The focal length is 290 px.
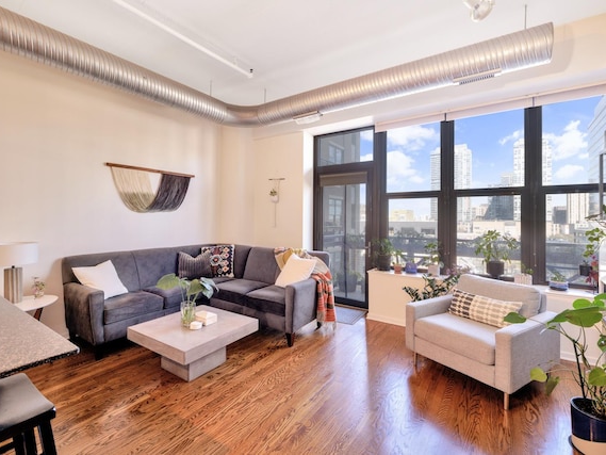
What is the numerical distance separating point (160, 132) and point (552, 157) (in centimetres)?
474

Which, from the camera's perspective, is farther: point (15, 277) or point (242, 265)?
point (242, 265)

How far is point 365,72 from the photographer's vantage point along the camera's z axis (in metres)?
3.56

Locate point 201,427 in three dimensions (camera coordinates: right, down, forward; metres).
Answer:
(-0.66, 1.29, 1.87)

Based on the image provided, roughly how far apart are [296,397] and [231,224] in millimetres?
3161

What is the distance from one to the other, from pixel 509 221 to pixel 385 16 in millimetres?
2574

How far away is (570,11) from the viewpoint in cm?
254

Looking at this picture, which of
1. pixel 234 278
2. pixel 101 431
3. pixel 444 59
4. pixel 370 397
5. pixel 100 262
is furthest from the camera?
pixel 234 278

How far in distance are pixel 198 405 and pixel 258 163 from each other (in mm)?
3740

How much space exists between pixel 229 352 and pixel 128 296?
49.2 inches

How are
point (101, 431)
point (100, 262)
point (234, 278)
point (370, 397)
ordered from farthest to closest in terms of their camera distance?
point (234, 278) → point (100, 262) → point (370, 397) → point (101, 431)

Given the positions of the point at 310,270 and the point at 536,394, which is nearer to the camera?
the point at 536,394

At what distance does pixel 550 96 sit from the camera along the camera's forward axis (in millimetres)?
3096

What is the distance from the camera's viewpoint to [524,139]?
11.1ft

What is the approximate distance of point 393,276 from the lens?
3819 mm

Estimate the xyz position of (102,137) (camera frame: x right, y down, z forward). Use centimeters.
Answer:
(-240, -107, 342)

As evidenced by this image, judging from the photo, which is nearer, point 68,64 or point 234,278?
point 68,64

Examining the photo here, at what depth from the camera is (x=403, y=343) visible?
3.24 m

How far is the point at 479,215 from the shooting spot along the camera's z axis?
11.9 feet

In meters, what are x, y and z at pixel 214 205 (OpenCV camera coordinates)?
(-1.49, -0.37, 4.86)

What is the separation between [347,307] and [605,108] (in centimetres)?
361

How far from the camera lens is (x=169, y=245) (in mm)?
4225

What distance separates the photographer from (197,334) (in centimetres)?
249
